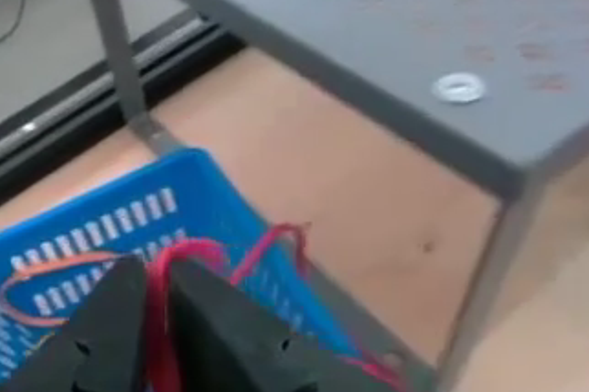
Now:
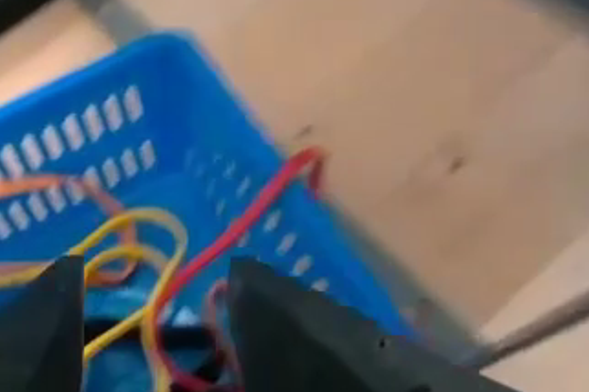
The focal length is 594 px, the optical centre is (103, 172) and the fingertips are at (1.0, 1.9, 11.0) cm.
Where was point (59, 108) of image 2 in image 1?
[113, 200]
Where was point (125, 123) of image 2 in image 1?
[163, 214]
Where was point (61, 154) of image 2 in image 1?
[116, 235]
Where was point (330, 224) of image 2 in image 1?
[304, 279]
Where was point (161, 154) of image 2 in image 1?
[191, 237]
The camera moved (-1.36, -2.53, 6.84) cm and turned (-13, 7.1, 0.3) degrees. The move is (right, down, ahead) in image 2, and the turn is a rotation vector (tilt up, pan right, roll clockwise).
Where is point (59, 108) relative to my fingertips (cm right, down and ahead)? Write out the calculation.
Same point in image 1: (113, 200)
Lens distortion: small
Without the rotation = (113, 200) rotated by (13, -7.1, -0.3) degrees = (38, 64)
Shift in y = 64 - 108 = -44 px
Pixels from centre = 64 - 172 = -108 px
Depth = (focal length * move down - pixels from centre * move ahead) / shift = (594 * (-2.53) - (-108) * 6.84) / (-44) = (-1502.82 - (-738.72)) / (-44) = -764.1 / (-44) = 17.4 cm
Right of the camera = (x - centre x) * depth / focal length = (59 - 103) * 17.4 / 594 = -1.3 cm
Down from the camera = (y - centre y) * depth / focal length = (108 - 172) * 17.4 / 594 = -1.9 cm
Offset = (right, down, depth) - fingertips = (-1.3, -1.9, 17.4) - (1.0, 1.9, 11.0) = (-2.3, -3.8, 6.4) cm
Between the fingers? no
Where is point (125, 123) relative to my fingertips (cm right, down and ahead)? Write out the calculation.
Same point in image 1: (163, 214)
Lens distortion: small
Without the rotation = (163, 214) rotated by (13, -7.1, -0.3) degrees = (89, 78)
Shift in y = 78 - 123 = -45 px
Pixels from centre = 78 - 172 = -94 px
Depth = (focal length * move down - pixels from centre * move ahead) / shift = (594 * (-2.53) - (-94) * 6.84) / (-45) = (-1502.82 - (-642.96)) / (-45) = -859.86 / (-45) = 19.1 cm
Right of the camera = (x - centre x) * depth / focal length = (125 - 103) * 19.1 / 594 = 0.7 cm
Down from the camera = (y - centre y) * depth / focal length = (123 - 172) * 19.1 / 594 = -1.6 cm
Offset = (right, down, depth) - fingertips = (0.7, -1.6, 19.1) - (1.0, 1.9, 11.0) = (-0.3, -3.5, 8.1) cm
Between the fingers? no
